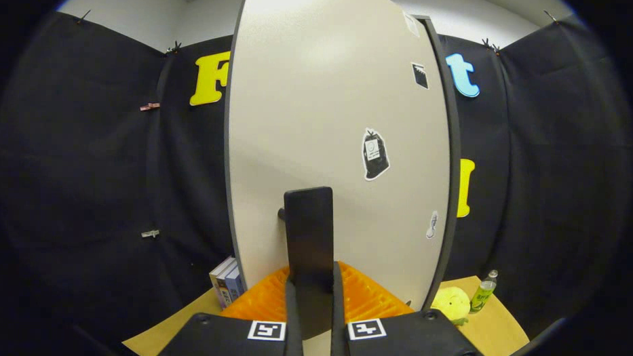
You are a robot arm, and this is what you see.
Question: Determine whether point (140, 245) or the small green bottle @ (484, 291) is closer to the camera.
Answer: small green bottle @ (484, 291)

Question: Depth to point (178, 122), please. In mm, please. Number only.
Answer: 865

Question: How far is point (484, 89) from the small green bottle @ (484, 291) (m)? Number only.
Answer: 1.041

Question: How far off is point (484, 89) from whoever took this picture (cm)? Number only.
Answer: 79.9

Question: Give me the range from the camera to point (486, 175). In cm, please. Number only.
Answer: 85.8

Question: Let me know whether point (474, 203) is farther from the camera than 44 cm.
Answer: yep

